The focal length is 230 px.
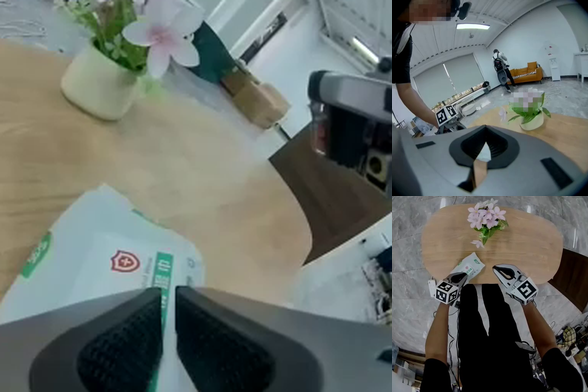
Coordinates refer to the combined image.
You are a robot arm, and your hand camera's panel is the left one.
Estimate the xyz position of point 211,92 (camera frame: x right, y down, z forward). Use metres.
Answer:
(0.241, -1.474, 3.143)

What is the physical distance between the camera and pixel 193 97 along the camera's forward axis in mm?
2395

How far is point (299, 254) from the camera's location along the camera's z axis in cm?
46.2

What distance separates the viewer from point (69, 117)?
243 mm

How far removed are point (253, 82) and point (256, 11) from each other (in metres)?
1.439

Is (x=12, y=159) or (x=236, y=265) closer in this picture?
(x=12, y=159)

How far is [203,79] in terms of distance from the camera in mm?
3421

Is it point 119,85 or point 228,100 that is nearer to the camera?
point 119,85

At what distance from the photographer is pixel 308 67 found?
15.503 feet

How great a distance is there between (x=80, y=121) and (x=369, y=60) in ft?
20.234

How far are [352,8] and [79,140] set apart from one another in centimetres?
555.7

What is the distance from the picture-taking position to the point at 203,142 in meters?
0.478

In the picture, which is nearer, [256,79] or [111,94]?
[111,94]

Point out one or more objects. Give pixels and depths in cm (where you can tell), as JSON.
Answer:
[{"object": "pack", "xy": [92, 263]}, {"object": "pale pot", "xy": [100, 85], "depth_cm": 24.9}]

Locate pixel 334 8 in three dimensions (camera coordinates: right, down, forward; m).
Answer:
(2.885, -3.647, 3.501)

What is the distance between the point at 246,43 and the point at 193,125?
4.720 meters

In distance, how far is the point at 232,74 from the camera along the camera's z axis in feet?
12.734

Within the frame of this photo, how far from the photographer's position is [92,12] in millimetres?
207
